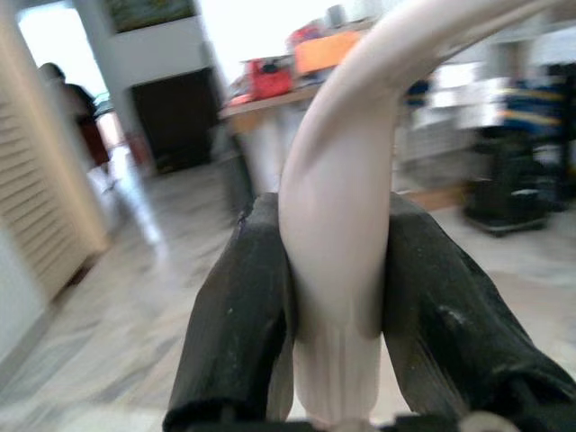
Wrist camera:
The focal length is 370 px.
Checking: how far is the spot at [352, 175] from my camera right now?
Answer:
Approx. 62 mm
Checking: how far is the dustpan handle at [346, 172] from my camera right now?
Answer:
Approx. 62 mm
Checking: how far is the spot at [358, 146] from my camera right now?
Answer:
Approx. 62 mm
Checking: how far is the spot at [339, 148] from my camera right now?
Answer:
Approx. 61 mm
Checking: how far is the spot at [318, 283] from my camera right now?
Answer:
Approx. 69 mm
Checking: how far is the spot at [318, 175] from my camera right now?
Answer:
Approx. 62 mm
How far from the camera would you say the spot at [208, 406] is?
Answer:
Approx. 77 mm
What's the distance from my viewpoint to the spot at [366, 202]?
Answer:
Approx. 63 mm
